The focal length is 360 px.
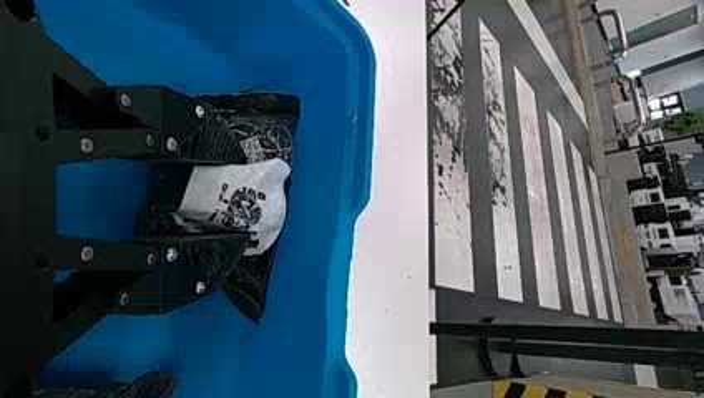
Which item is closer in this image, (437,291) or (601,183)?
(437,291)

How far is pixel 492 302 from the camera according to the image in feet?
6.527

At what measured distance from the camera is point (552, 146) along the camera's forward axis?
136.04 inches

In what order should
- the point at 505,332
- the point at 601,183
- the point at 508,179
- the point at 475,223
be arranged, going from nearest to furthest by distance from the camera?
1. the point at 505,332
2. the point at 475,223
3. the point at 508,179
4. the point at 601,183

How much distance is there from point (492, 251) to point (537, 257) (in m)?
0.709

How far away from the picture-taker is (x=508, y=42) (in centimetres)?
317.9

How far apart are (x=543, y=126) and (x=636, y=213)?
4.151 meters

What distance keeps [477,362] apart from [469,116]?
141.8 centimetres

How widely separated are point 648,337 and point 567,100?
4.074 metres

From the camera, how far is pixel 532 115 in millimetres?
3200

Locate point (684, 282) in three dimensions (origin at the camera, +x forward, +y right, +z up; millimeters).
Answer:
(6309, 5764, -1508)

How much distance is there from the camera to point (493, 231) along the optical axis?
2.178 m

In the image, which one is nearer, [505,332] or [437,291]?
[505,332]

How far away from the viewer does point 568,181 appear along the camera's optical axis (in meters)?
3.634

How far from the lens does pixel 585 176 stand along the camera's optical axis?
421.3cm

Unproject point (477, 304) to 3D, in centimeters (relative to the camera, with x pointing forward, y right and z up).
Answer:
(187.1, 62.2, -55.8)

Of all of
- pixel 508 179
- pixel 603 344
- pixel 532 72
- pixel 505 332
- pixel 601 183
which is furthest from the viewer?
pixel 601 183

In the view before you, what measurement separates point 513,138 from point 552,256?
98.0 centimetres

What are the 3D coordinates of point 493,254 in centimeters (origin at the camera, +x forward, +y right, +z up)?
(211.6, 80.1, -33.7)

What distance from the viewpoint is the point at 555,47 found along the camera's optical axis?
451.5 centimetres

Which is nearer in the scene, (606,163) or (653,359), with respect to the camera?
(653,359)

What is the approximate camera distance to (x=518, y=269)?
2.331 metres

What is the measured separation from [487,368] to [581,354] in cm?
45.4
